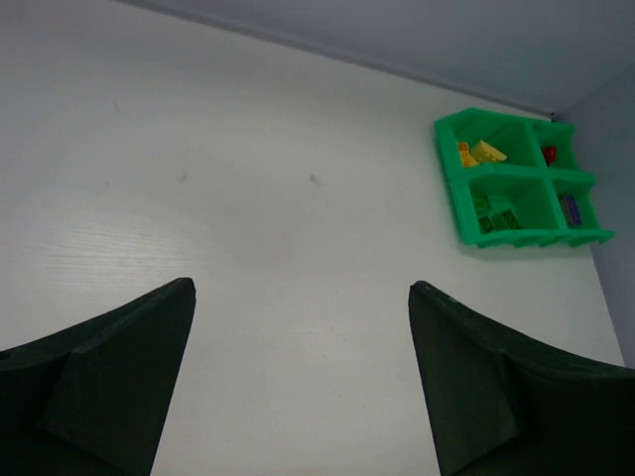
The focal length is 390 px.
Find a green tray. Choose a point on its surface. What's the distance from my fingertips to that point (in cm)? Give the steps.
Where the fingertips would meet: at (299, 287), depth ~ 14.9 cm
Green tray: at (521, 185), depth ~ 69.8 cm
Forward = object depth - fingertip depth = 69.8 - 14.9 = 54.9 cm
Right of the fingertips ~ 38.2 cm
Down from the fingertips ~ -12.2 cm
Straight-line distance = sqrt(forward**2 + right**2 + down**2) = sqrt(54.9**2 + 38.2**2 + (-12.2)**2) = 68.0 cm
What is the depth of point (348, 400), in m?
0.507
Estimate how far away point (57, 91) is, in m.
0.501
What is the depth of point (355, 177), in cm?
63.3
